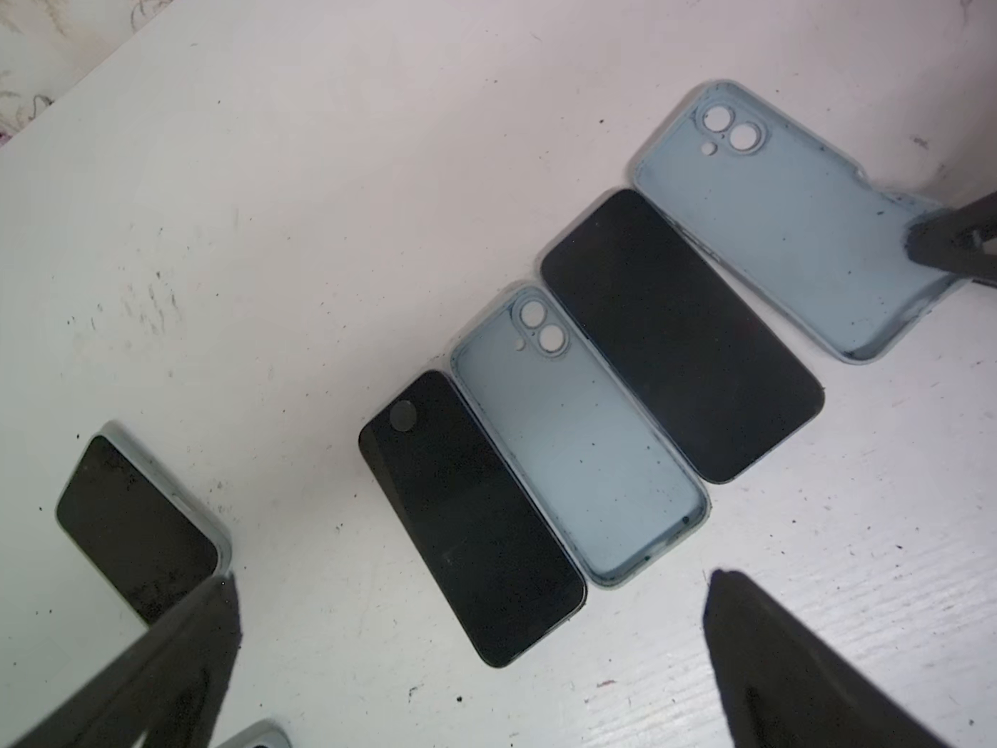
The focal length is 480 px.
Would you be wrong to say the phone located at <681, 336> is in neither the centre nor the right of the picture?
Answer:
Yes.
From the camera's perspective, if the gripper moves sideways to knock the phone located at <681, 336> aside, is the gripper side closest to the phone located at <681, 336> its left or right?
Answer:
Right.
